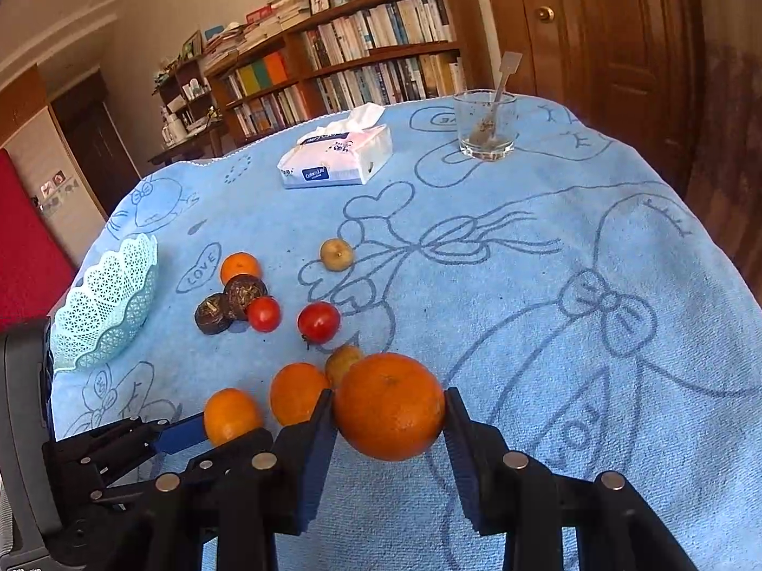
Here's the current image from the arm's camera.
- Starting a slow upward pan at the bottom of the picture, which would a viewer see before the other: the small brown fruit at 337,254 or the tissue pack?
- the small brown fruit
- If a lid made to fit the tissue pack were put over the small brown fruit at 337,254, would it be too small?
- no
- Moving from the round orange at 388,405 to the dark brown fruit at 243,288, does the horizontal pixel coordinate increase?
- no
- If the tissue pack were tagged 'small' and the small brown fruit at 337,254 tagged 'large', would the tags be wrong?
- yes
- Which wording, farther from or closer to, turns 'the round orange at 388,405 is ___ the lens than the small brown fruit at 337,254' into a correct statement?
- closer to
- Which vertical line of a 3x3 composition grid lies farther from the dark brown fruit at 243,288: left or right?
- right
